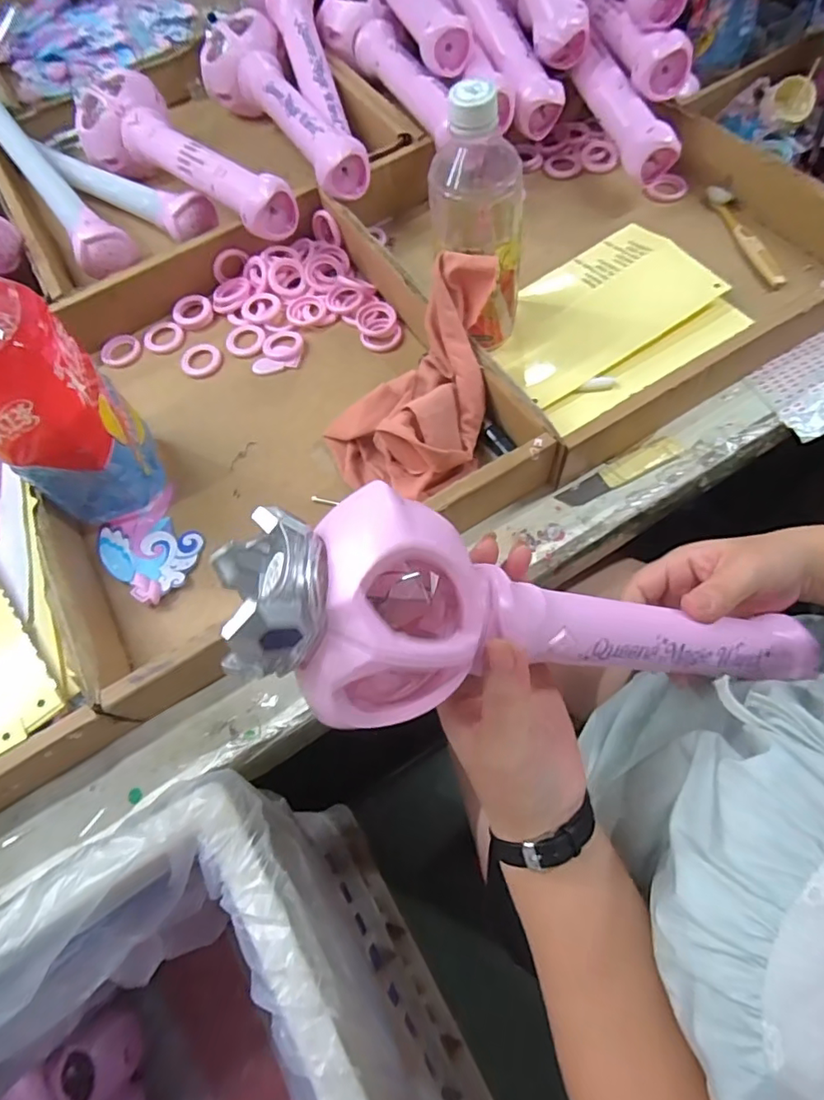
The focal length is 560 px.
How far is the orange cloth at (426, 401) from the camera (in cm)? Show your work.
Endpoints: (497, 260), (350, 487)
Real size ~ 20.5 cm
Apparent size = sqrt((497 - 350)**2 + (487 - 260)**2) = 270 px
Distance from the camera = focal length * real size / apparent size = 560 * 20.5 / 270 = 42.5 cm
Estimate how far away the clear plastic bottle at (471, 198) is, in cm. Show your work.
Endpoints: (480, 78), (480, 346)
Real size ~ 20.1 cm
Apparent size = 346 - 78 = 268 px
Distance from the camera = focal length * real size / apparent size = 560 * 20.1 / 268 = 42.0 cm
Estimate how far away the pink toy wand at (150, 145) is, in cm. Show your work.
Endpoints: (74, 100), (296, 199)
Real size ~ 24.5 cm
Apparent size = sqrt((296 - 74)**2 + (199 - 100)**2) = 243 px
Distance from the camera = focal length * real size / apparent size = 560 * 24.5 / 243 = 56.5 cm
